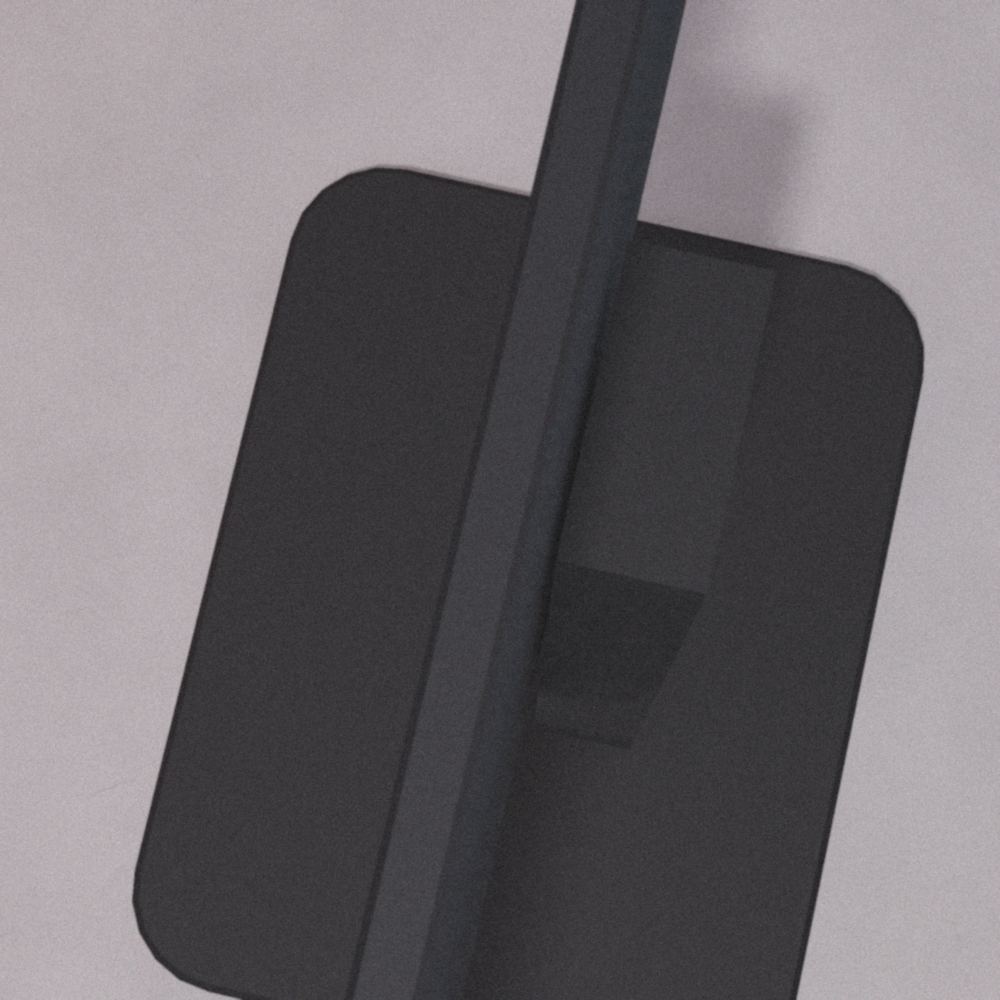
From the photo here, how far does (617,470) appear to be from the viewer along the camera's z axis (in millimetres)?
464

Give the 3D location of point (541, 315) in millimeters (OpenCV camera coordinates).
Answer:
(5, -20, 312)

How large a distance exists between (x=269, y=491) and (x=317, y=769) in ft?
0.239

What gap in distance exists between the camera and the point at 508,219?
751 millimetres

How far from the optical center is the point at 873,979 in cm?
72.5

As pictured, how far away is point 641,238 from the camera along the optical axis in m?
0.750

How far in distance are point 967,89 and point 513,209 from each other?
12.8 cm

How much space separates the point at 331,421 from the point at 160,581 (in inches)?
2.41

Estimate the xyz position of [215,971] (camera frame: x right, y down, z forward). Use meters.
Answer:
(-0.071, 0.118, 0.715)

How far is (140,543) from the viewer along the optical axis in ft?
2.444

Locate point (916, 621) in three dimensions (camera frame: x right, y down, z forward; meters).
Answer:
(0.108, 0.032, 0.742)

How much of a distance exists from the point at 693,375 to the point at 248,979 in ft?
0.987

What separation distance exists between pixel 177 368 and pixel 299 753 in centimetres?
10.9

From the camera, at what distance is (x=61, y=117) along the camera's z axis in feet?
2.512

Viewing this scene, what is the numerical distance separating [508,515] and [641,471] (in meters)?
0.157

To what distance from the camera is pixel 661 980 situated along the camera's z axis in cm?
71.5

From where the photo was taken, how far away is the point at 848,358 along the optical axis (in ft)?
2.441

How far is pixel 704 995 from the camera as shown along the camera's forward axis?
715mm
